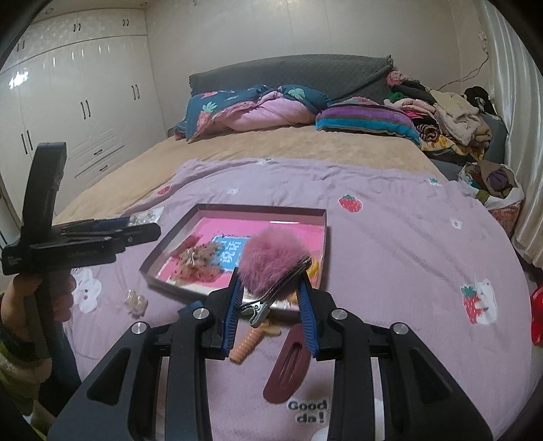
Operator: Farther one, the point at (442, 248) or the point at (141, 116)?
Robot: point at (141, 116)
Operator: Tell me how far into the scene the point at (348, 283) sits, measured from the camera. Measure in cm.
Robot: 29.4
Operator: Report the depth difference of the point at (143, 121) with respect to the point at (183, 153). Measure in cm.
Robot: 106.2
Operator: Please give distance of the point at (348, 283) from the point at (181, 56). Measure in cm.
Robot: 297.4
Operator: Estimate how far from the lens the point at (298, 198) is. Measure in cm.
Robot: 50.9
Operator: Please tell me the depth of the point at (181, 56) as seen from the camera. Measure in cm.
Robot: 183.7
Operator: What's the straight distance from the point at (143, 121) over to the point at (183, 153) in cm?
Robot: 185.1
